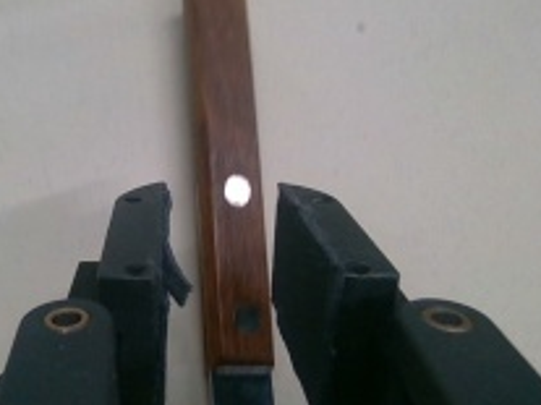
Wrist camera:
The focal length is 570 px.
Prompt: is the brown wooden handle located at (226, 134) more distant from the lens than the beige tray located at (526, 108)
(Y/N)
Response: N

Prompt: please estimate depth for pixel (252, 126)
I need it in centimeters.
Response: 12.8

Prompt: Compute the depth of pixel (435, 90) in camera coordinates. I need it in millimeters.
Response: 183

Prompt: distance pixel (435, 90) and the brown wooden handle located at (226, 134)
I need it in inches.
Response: 3.4

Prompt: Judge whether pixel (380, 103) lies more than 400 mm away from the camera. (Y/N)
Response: N

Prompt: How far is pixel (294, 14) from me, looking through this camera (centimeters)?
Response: 17.3

